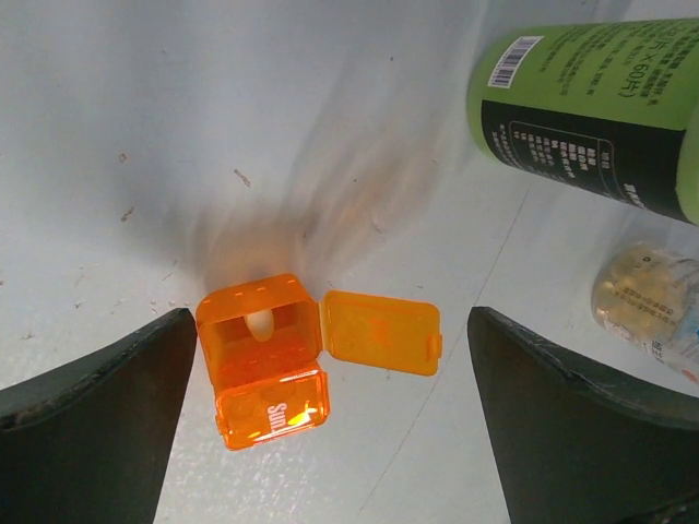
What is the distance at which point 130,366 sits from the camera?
10.2cm

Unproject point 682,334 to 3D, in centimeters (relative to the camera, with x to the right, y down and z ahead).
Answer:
(14.4, 3.2, 20.7)

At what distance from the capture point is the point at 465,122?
0.584 ft

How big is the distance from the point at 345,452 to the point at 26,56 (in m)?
0.196

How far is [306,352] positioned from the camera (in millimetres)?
161

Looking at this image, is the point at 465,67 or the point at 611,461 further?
the point at 465,67

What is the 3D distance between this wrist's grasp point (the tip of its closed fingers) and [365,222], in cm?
4.6

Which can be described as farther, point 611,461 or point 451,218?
point 451,218

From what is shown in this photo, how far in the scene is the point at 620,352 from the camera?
280 mm

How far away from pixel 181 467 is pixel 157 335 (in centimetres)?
9.8

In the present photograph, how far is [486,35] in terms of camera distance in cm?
16.7

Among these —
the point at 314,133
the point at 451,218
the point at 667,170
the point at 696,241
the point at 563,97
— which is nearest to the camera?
the point at 667,170

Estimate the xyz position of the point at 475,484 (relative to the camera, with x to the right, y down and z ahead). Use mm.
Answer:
(74, 130, 276)

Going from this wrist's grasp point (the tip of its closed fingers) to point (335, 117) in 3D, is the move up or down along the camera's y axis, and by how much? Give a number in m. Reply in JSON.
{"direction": "up", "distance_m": 0.068}

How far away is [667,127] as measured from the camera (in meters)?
0.108

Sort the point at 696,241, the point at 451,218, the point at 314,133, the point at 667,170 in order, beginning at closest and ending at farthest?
the point at 667,170, the point at 314,133, the point at 451,218, the point at 696,241

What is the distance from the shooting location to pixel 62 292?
0.473 feet

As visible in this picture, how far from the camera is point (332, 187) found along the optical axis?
16.7 cm

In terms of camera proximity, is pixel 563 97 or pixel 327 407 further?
pixel 327 407

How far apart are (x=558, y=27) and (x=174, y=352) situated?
0.156 metres

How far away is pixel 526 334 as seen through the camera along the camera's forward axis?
11.9 centimetres

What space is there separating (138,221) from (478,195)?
0.425 ft

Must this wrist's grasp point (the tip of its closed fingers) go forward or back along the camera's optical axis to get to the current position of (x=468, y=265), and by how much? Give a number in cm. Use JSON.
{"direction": "forward", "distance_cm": 5.7}

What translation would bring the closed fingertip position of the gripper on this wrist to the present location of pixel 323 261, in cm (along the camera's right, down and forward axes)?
(-0.4, -1.9, 2.8)

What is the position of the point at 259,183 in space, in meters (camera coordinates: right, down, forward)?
(-0.030, -0.026, 0.156)

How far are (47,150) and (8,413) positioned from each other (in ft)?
0.283

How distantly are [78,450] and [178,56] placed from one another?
0.346ft
